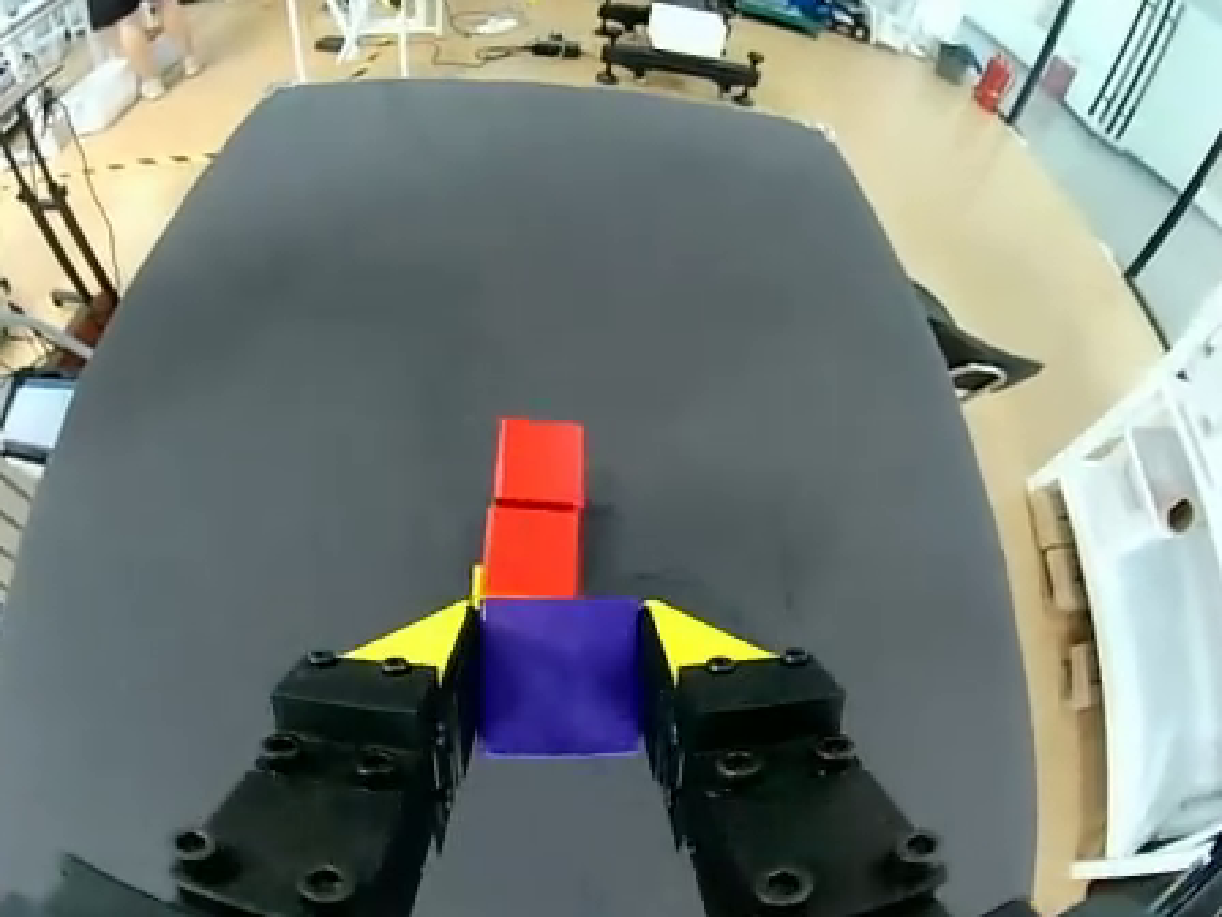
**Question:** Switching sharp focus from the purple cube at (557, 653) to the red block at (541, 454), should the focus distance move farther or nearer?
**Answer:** Farther

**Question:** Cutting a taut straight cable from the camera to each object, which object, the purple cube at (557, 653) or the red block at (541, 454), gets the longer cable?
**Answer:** The red block

